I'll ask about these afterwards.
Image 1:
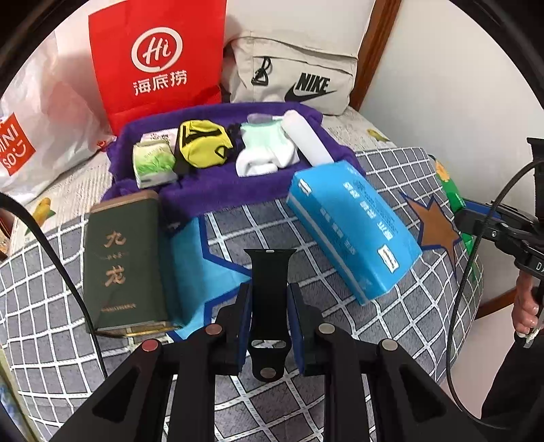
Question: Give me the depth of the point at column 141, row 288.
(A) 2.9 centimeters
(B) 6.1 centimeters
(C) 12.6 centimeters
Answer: (C)

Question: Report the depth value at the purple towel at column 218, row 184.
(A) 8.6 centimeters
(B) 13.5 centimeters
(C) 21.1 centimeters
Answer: (C)

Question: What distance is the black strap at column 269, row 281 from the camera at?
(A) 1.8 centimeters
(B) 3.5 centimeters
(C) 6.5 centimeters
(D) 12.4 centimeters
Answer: (D)

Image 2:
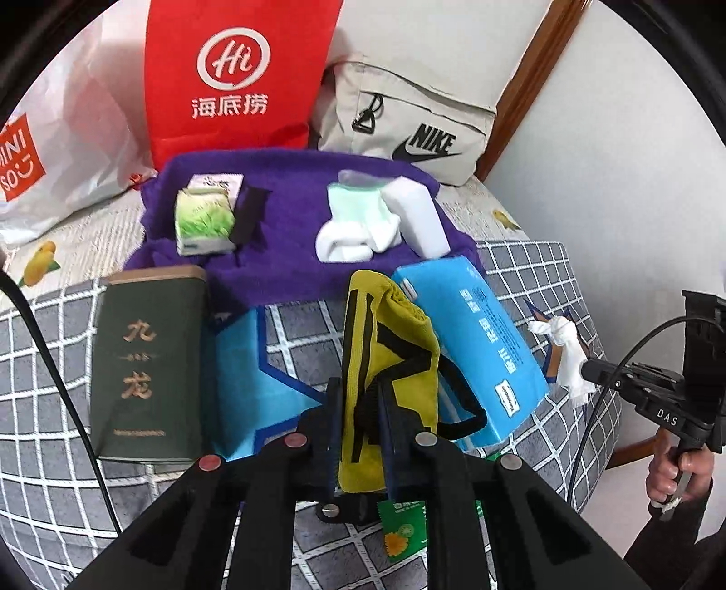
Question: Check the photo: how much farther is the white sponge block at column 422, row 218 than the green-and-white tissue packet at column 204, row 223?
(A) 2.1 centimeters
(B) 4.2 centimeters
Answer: (B)

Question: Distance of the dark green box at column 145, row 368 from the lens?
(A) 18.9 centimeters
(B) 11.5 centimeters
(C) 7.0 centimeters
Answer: (B)

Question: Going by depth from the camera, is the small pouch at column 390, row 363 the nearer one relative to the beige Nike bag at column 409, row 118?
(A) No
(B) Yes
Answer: (B)

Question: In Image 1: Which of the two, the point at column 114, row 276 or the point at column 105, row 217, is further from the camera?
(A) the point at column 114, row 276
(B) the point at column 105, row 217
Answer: (B)

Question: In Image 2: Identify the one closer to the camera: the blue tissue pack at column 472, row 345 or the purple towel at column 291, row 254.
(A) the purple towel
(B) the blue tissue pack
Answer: (B)

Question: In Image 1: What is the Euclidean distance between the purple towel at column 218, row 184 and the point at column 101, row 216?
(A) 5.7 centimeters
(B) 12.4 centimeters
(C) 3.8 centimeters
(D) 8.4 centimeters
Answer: (B)

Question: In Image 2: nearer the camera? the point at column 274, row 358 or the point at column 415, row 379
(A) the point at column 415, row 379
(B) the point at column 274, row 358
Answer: (A)

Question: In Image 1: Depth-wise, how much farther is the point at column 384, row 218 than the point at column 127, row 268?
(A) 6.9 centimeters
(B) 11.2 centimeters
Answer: (A)

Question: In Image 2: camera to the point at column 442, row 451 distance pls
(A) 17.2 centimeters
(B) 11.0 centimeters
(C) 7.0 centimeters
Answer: (C)

